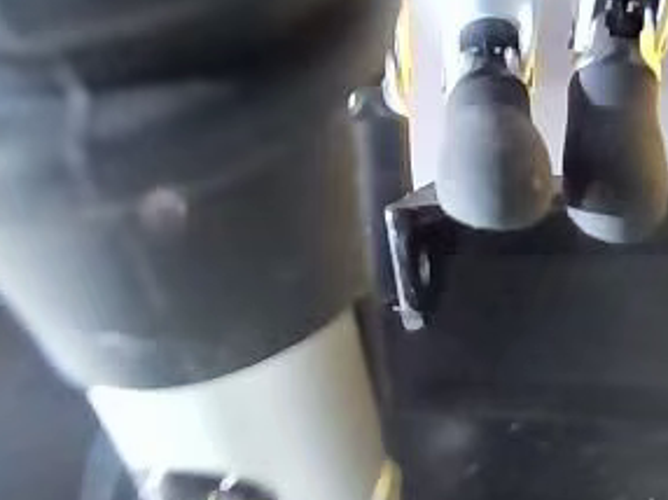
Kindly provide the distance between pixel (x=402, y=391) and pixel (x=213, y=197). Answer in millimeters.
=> 119
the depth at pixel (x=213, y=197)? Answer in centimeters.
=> 6.4
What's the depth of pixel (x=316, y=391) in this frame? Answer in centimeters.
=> 9.6
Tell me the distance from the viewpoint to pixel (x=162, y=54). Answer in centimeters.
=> 5.6
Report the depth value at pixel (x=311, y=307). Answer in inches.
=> 3.4
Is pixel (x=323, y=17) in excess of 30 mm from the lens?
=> Yes.
